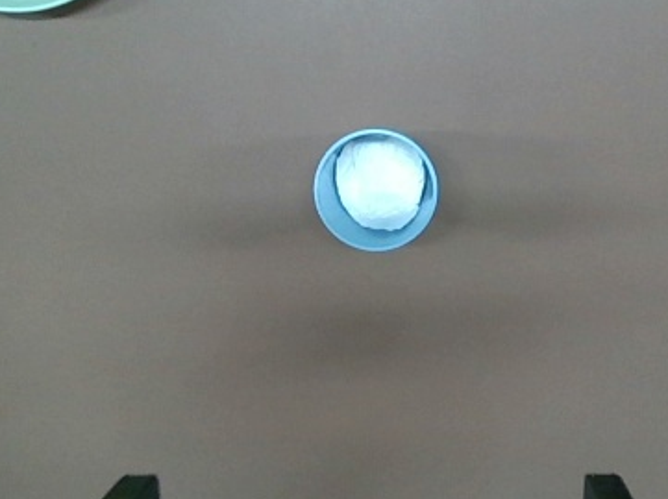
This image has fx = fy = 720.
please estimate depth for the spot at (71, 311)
Roughly 60.7 cm from the viewpoint.
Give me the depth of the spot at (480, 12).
Somewhere near 51.1 cm.
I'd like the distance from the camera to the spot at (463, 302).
Around 57.3 cm.
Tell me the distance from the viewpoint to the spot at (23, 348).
Roughly 61.9 cm from the viewpoint.
